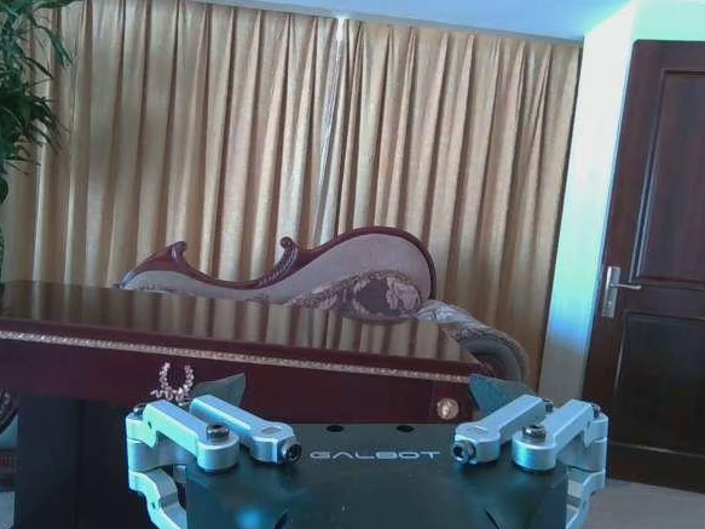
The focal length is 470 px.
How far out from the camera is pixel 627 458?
223.8cm

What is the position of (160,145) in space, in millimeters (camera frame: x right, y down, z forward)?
(-1217, -751, 2955)

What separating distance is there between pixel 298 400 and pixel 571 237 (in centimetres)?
216.5

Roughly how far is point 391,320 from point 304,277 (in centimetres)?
128.4

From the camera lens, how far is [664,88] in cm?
215.5

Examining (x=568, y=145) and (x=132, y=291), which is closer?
(x=132, y=291)

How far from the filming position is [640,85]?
2169mm

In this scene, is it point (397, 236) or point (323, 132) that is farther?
point (323, 132)

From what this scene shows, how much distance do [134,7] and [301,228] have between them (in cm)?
169.8

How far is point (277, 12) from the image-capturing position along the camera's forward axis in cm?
294.6

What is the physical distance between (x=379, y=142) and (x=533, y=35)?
120.7 centimetres

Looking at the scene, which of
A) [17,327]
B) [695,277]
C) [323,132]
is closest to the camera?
[17,327]

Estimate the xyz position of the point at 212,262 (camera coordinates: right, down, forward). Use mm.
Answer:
(-904, -15, 3016)

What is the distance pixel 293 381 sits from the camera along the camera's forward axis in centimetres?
92.3

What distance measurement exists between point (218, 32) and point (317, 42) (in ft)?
2.035

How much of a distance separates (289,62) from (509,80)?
1.420 metres

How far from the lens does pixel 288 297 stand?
2.426 m

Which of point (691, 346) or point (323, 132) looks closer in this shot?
point (691, 346)

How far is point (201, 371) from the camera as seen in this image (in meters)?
0.913

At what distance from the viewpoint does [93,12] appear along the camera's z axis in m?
2.859

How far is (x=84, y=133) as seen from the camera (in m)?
2.906

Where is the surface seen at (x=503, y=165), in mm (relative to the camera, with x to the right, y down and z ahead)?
(981, -646, 3123)

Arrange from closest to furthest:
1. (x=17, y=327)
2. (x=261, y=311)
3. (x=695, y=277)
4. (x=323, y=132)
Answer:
(x=17, y=327), (x=261, y=311), (x=695, y=277), (x=323, y=132)
